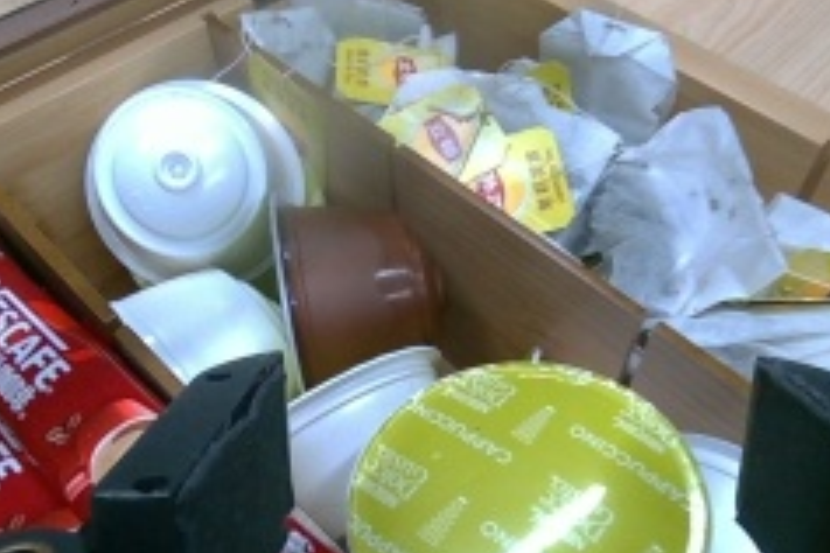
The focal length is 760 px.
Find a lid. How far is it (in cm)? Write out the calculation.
Location: (530, 512)
Opposite edges: (351, 521), (705, 521)
Apparent size = 705 − 351 = 354 px
Actual size ≈ 5.1 cm
Distance from the camera = focal length × actual size / apparent size = 760 × 5.1 / 354 = 10.9 cm
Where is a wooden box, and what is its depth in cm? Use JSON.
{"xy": [15, 110], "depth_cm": 17.3}
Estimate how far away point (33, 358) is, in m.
0.14
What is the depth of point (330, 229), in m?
0.16
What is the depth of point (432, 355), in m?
0.16
